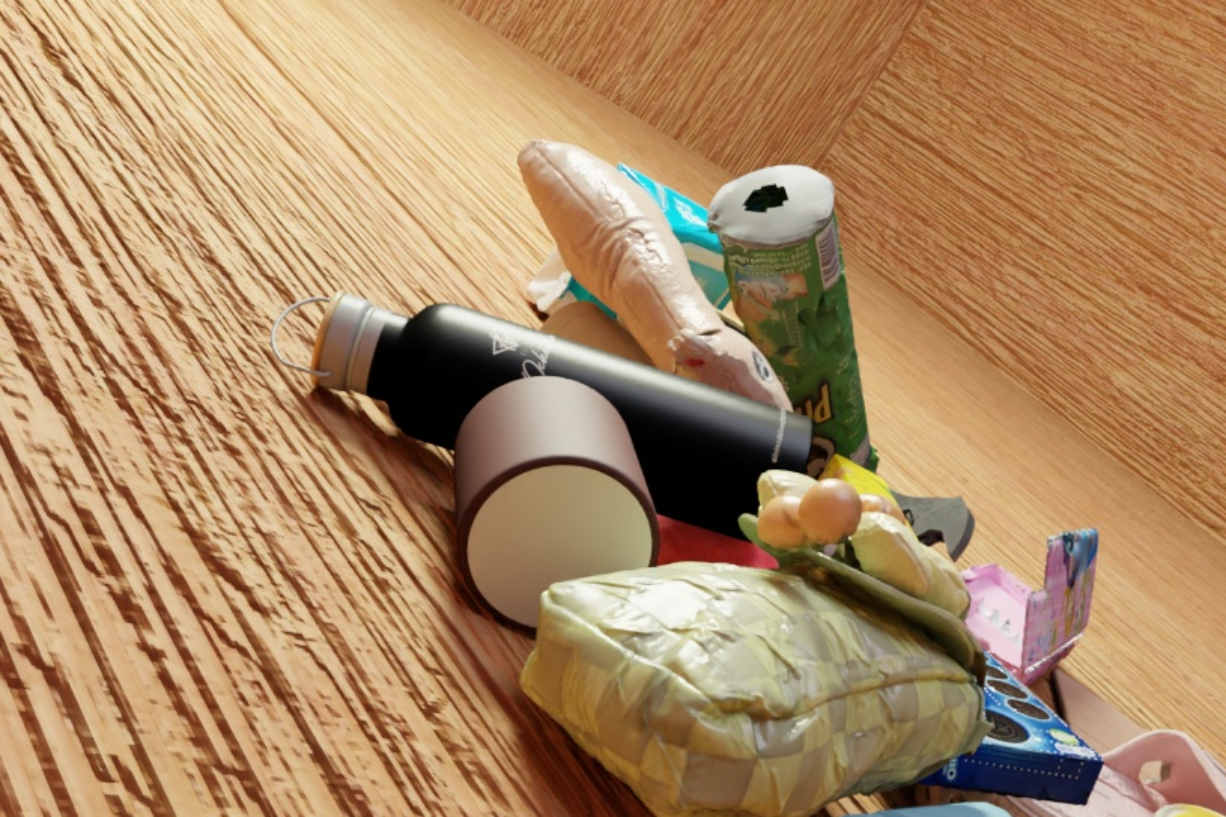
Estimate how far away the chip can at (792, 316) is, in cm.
82.6
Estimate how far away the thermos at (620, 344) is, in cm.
76.3
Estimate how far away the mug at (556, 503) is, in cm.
53.8
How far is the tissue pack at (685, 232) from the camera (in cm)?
100.5
